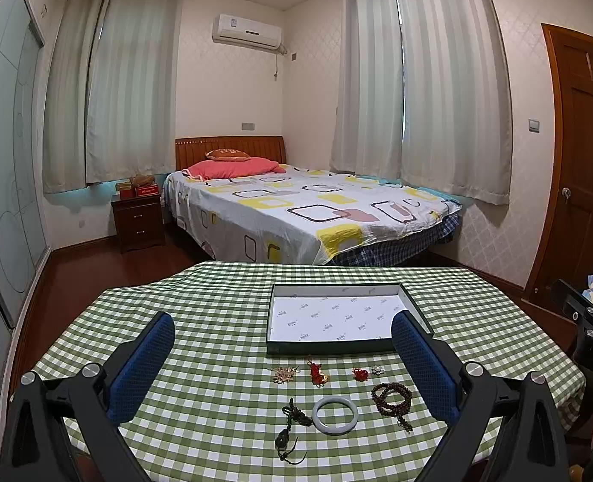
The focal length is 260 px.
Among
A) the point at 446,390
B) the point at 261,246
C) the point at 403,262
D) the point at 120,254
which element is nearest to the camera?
the point at 446,390

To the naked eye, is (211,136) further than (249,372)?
Yes

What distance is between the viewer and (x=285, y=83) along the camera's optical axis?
2.879 m

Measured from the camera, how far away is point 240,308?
1.910ft

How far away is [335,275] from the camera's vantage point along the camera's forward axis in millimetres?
780

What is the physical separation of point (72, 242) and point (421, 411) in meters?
2.833

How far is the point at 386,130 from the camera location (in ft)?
6.393

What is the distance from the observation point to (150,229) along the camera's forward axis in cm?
206.5

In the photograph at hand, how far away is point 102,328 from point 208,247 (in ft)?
3.892

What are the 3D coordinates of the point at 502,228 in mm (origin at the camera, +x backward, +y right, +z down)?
(-1462, 1485, -85)

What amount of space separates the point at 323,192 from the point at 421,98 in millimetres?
1131

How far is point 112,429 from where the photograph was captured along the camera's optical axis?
4.3 centimetres

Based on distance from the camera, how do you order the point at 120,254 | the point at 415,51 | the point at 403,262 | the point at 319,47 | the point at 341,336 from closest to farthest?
the point at 341,336 → the point at 403,262 → the point at 415,51 → the point at 120,254 → the point at 319,47

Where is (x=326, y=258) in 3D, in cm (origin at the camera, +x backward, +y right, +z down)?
(-84.6, 9.8, 5.7)

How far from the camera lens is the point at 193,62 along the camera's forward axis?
7.080 ft

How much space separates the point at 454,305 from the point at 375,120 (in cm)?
188.5

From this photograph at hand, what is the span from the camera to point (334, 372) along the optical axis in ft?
1.348

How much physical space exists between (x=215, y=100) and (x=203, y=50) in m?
0.628

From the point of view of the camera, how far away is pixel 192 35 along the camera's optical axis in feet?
6.608

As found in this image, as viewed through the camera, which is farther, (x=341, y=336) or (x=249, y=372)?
(x=341, y=336)

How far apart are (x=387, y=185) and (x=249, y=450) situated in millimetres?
2042

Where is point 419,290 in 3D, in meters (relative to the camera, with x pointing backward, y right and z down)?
(-0.666, 0.343, 0.137)

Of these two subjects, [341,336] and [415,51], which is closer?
[341,336]
